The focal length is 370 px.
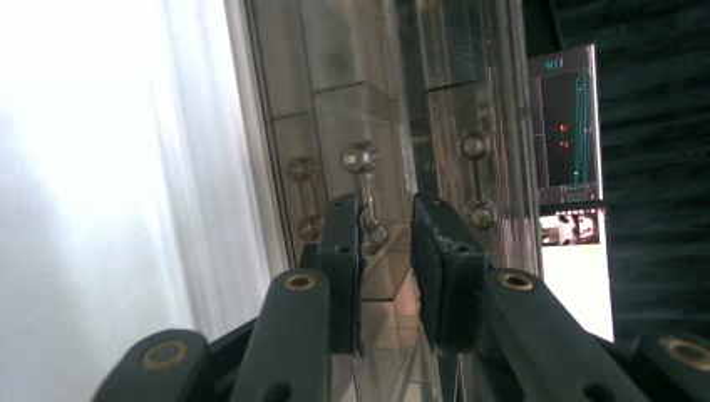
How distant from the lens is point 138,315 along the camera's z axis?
96 mm

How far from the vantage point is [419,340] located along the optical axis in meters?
0.142

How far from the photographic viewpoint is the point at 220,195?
0.426 ft

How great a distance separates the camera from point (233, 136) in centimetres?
14.0

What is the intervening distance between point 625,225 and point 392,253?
2411 mm

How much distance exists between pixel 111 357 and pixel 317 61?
0.372ft

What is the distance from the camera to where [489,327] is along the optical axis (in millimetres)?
63

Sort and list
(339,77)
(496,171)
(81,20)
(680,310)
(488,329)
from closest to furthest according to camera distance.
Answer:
(488,329) → (81,20) → (496,171) → (339,77) → (680,310)

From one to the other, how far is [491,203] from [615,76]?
7.737ft

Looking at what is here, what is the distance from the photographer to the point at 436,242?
78 millimetres

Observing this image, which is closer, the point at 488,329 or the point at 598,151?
the point at 488,329

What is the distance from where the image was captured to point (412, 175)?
12.6 centimetres

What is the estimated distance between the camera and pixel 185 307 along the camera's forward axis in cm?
11.0

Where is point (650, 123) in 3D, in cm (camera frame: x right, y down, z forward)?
(157.5, -41.3, 192.0)

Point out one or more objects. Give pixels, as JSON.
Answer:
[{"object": "small metal drawer handle", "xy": [365, 193]}]

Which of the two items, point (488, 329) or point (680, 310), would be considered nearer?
point (488, 329)

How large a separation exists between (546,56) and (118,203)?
6.019ft

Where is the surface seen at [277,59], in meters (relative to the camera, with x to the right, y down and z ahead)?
(-0.031, -0.057, 0.147)
